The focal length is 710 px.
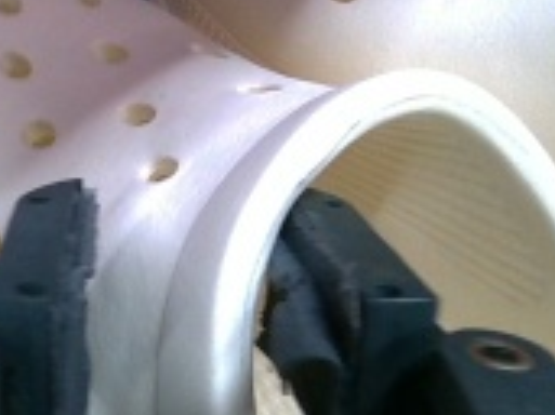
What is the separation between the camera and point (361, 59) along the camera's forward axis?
14.9 cm

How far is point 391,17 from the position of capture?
14.7cm

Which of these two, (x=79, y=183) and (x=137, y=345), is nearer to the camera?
(x=137, y=345)

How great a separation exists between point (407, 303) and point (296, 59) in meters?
0.102

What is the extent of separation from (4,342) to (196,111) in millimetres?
50

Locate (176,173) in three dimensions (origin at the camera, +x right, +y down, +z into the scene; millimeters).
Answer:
(-14, -5, 96)

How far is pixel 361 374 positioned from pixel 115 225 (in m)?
0.039

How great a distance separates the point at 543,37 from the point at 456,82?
0.031 m

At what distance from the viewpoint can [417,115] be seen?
0.090 meters

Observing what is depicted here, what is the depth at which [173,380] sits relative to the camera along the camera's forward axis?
0.249ft

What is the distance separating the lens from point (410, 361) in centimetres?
7.4

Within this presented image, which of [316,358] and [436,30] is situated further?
[436,30]

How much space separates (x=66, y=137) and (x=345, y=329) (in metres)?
0.067

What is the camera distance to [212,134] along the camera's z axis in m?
0.099

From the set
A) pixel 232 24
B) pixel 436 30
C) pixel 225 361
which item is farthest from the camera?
pixel 232 24

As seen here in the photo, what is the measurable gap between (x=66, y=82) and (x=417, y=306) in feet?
0.287

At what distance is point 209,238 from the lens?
0.248ft

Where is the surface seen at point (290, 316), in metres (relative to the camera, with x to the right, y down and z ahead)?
(0.001, 0.012, 0.080)

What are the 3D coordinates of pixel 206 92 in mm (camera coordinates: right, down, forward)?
(-12, -18, 114)

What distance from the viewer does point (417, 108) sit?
87 mm

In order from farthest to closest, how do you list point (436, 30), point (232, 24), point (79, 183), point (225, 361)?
point (232, 24), point (436, 30), point (79, 183), point (225, 361)

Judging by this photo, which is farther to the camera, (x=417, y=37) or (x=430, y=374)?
(x=417, y=37)

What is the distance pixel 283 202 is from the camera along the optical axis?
0.077 metres
